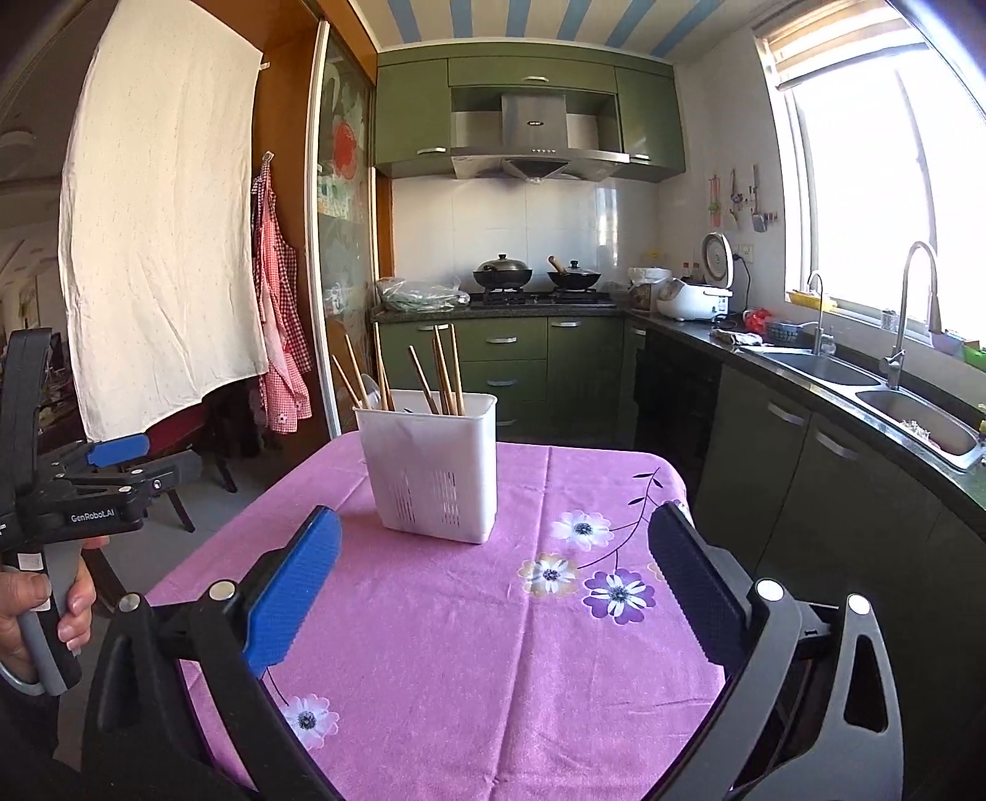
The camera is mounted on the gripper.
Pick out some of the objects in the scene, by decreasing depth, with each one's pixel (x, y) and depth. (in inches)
1. black gas stove: [593, 297]; 78.6 in
2. black wok: [489, 279]; 76.4 in
3. clear plastic bag: [397, 294]; 72.3 in
4. stainless steel range hood: [535, 146]; 67.3 in
5. white rice cooker: [678, 299]; 55.3 in
6. red checkered apron: [285, 397]; 48.7 in
7. white plastic container: [429, 474]; 15.0 in
8. pink floral tablecloth: [551, 657]; 10.4 in

